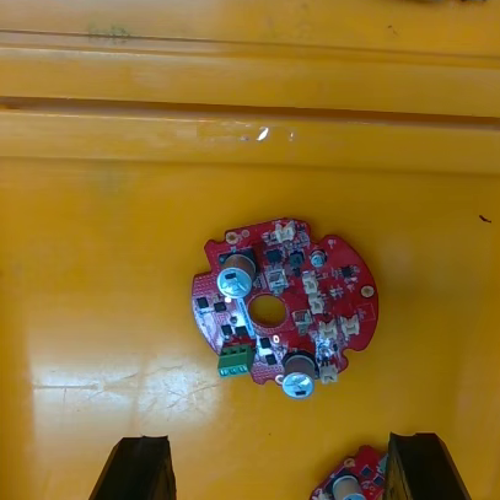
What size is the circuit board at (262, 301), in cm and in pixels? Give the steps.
Actual size ≈ 9.1 cm
Edge pixels: (192, 303), (377, 299)
Size in the image = √((377 − 192)² + (303 − 299)²) = 185 px
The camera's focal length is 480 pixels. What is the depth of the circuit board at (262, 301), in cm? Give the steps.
Depth = focal length × actual size ÷ size in the image = 480 × 9.1 ÷ 185 = 23.6 cm
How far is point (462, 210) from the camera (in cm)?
23.8
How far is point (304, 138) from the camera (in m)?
0.157
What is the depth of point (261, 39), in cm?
20.6
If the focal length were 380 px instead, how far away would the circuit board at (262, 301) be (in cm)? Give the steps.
Depth = focal length × actual size ÷ size in the image = 380 × 9.1 ÷ 185 = 18.7 cm
